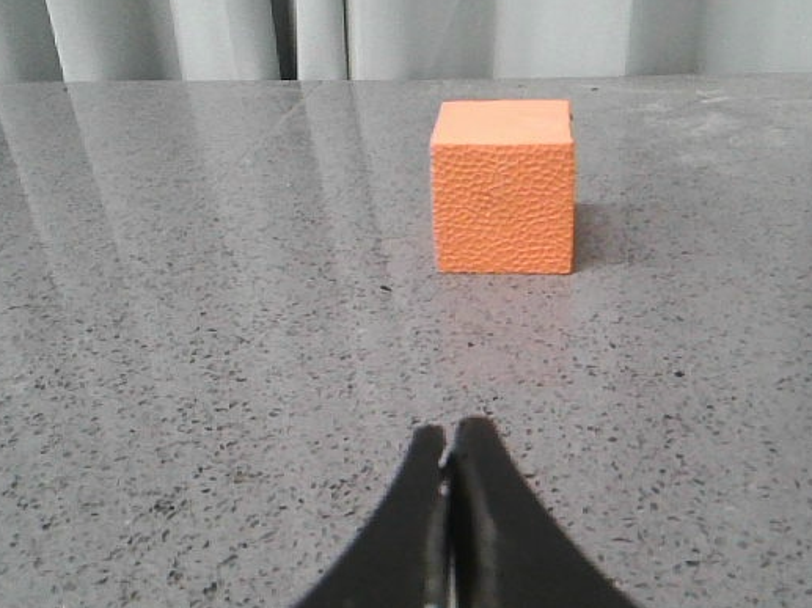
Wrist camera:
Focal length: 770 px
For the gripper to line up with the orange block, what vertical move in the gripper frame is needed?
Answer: Just 0.5 cm up.
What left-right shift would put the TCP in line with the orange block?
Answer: For the orange block: 1.7 cm to the right.
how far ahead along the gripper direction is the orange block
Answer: Something like 20.9 cm.
